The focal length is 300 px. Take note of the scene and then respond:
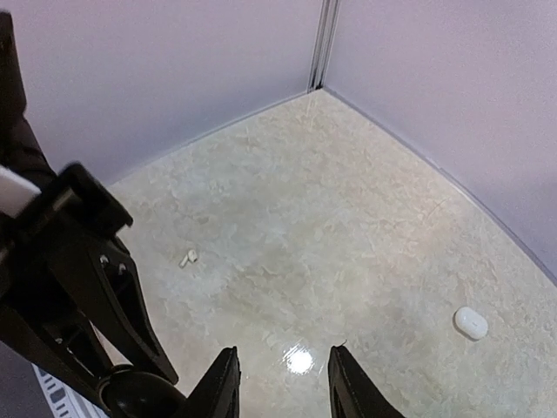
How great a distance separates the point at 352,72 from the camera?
690mm

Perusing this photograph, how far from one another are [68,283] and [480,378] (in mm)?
525

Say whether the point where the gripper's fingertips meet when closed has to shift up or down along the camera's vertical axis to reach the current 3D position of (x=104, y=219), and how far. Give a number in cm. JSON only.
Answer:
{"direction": "up", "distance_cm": 4.7}

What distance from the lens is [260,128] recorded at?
24.62 inches

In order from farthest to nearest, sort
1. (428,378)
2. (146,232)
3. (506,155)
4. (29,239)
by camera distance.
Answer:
(506,155) > (146,232) > (428,378) > (29,239)

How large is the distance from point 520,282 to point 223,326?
55.9cm

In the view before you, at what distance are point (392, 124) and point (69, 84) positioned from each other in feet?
2.25

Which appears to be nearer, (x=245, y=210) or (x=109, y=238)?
(x=109, y=238)

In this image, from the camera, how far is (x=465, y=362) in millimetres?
355

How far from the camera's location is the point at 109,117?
1.473ft

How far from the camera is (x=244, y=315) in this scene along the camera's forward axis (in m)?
0.39

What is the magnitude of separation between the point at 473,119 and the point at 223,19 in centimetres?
53.6

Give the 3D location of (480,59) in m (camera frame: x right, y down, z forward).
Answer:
(0.382, -0.281, 0.425)

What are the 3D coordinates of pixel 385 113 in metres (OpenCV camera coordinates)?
(0.262, -0.231, 0.676)

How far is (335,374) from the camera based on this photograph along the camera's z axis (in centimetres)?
8.0

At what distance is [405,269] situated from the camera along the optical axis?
0.45 metres

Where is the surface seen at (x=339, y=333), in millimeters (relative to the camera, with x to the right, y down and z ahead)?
(83, 174, 382)

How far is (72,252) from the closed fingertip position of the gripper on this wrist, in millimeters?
91

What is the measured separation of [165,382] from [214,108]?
61.3 cm

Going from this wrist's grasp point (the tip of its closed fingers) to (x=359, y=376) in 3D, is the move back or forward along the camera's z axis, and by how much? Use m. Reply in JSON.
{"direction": "back", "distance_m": 0.023}

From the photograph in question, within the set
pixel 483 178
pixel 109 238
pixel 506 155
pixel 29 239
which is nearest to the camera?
pixel 29 239

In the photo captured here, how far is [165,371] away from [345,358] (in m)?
0.08

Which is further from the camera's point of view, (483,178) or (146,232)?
(483,178)

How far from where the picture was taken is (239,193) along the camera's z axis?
0.51m

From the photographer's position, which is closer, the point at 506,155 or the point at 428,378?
the point at 428,378

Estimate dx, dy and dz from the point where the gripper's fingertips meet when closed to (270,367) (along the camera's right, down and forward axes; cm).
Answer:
(-1.3, 15.3, 25.4)

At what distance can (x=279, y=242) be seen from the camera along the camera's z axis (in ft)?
1.51
